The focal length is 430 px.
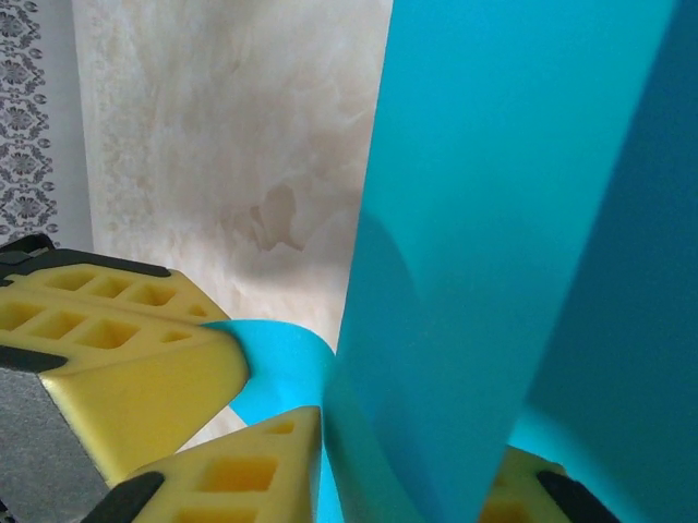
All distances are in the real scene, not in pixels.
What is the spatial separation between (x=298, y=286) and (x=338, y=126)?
64mm

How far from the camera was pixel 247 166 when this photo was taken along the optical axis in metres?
0.197

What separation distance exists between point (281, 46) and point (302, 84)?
2.2 cm

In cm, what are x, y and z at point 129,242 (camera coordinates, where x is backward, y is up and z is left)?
(-40.6, 2.3, 20.9)

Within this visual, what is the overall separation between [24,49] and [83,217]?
23.1cm

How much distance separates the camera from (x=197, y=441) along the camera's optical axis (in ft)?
0.928

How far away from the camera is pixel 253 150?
0.628 feet

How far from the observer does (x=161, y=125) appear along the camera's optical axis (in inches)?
11.56

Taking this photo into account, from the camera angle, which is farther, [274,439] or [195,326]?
[195,326]

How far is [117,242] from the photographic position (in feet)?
1.487

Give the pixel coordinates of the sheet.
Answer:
(513, 196)

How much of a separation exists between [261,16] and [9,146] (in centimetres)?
58.0

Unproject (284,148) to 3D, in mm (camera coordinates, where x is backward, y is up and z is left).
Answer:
(-170, 47, 26)

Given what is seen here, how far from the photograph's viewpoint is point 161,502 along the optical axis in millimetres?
57

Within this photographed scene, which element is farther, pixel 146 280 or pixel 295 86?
pixel 295 86

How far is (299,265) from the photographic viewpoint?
0.169m

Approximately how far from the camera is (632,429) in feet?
0.258

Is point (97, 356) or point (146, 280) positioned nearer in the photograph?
point (97, 356)
